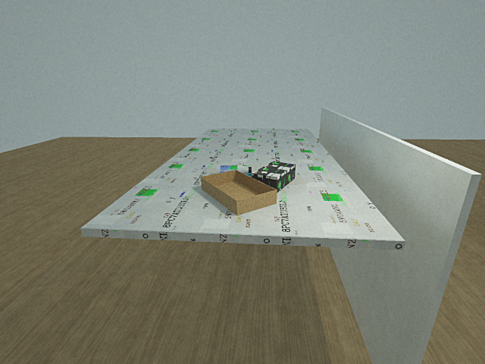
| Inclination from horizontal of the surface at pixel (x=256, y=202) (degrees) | 90 |
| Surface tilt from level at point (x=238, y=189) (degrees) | 0 |
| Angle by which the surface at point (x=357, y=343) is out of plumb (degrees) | 90 |
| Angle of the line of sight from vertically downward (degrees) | 70 |
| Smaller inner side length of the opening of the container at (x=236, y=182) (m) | 0.15 |
